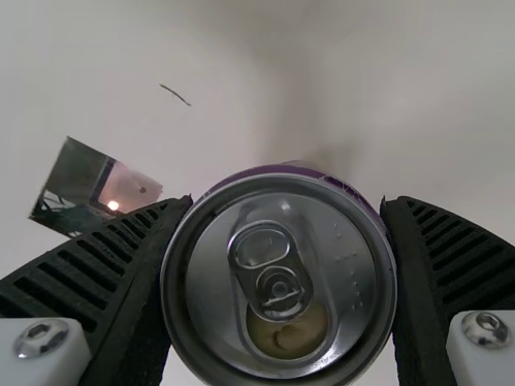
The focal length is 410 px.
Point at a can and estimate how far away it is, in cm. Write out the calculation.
Location: (279, 281)
Opposite edges: (165, 314), (392, 257)
Size in the image = √((392 - 165)² + (314 - 257)²) = 234 px
True size ≈ 5.4 cm
Depth = focal length · true size / size in the image = 410 · 5.4 / 234 = 9.5 cm
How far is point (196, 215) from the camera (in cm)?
9.5
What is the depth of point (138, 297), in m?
0.08
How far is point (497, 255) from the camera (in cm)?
8.6
